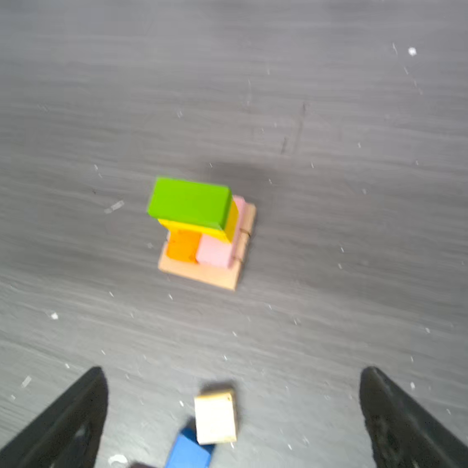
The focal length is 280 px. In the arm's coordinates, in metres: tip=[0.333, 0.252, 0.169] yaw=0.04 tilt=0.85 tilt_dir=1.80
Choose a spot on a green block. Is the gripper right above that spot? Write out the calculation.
Green block: at (191, 203)
Where the gripper would land: (270, 350)
Offset right in the image ≈ -0.048 m
Offset up in the image ≈ 0.099 m
Image right, in the arm's axes = (cos(yaw), sin(yaw)) = (cos(0.04), sin(0.04)) = (0.999, 0.040)
Image up, in the arm's axes = (-sin(yaw), cos(yaw)) = (-0.040, 0.999)
Move = offset right × image right + offset up × image up = -0.048 × (0.999, 0.040) + 0.099 × (-0.040, 0.999) = (-0.052, 0.097) m
Target = tip + move = (0.333, 0.252) + (-0.052, 0.097) = (0.281, 0.349) m
Distance to move = √((-0.052)² + 0.097²) = 0.110 m
Lined up (within 0.02 m)? 0.110 ≥ 0.02, so no
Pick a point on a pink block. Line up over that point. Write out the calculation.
Pink block: at (216, 253)
Where the gripper would land: (270, 350)
Offset right in the image ≈ -0.040 m
Offset up in the image ≈ 0.074 m
Image right, in the arm's axes = (cos(yaw), sin(yaw)) = (cos(0.04), sin(0.04)) = (0.999, 0.040)
Image up, in the arm's axes = (-sin(yaw), cos(yaw)) = (-0.040, 0.999)
Move = offset right × image right + offset up × image up = -0.040 × (0.999, 0.040) + 0.074 × (-0.040, 0.999) = (-0.043, 0.072) m
Target = tip + move = (0.333, 0.252) + (-0.043, 0.072) = (0.290, 0.324) m
Distance to move = √((-0.043)² + 0.072²) = 0.084 m
Already lined up (within 0.02 m)? 0.084 ≥ 0.02, so no
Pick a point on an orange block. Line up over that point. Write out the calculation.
Orange block: at (185, 239)
Where the gripper would land: (270, 350)
Offset right in the image ≈ -0.068 m
Offset up in the image ≈ 0.087 m
Image right, in the arm's axes = (cos(yaw), sin(yaw)) = (cos(0.04), sin(0.04)) = (0.999, 0.040)
Image up, in the arm's axes = (-sin(yaw), cos(yaw)) = (-0.040, 0.999)
Move = offset right × image right + offset up × image up = -0.068 × (0.999, 0.040) + 0.087 × (-0.040, 0.999) = (-0.071, 0.084) m
Target = tip + move = (0.333, 0.252) + (-0.071, 0.084) = (0.262, 0.336) m
Distance to move = √((-0.071)² + 0.084²) = 0.110 m
Already lined up (within 0.02 m)? 0.110 ≥ 0.02, so no
